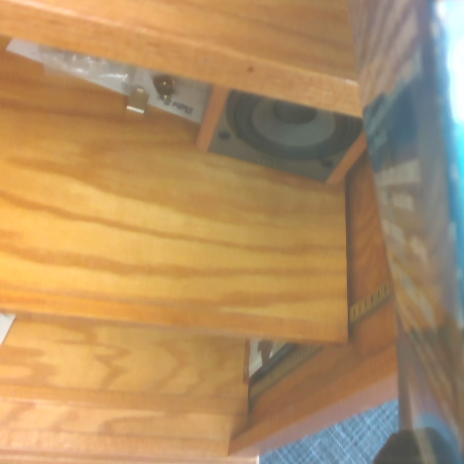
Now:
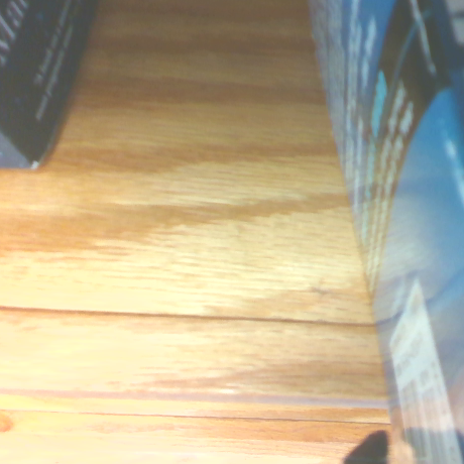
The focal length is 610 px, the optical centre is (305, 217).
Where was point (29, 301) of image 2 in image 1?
out of view
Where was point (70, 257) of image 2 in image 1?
out of view
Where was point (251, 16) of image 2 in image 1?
out of view
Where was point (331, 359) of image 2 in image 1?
[263, 43]
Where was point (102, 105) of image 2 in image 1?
out of view
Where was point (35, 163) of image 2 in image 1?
out of view
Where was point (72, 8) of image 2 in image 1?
out of view
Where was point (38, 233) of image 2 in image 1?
out of view
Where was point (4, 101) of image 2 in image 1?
out of view
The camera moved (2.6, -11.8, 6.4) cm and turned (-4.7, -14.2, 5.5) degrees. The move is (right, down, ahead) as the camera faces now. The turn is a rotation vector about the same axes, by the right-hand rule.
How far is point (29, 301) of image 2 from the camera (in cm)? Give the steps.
Same point in image 1: out of view, so can't triangulate
Depth ≈ 15.2 cm
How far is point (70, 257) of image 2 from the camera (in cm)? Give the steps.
Same point in image 1: out of view, so can't triangulate
Depth ≈ 15.7 cm
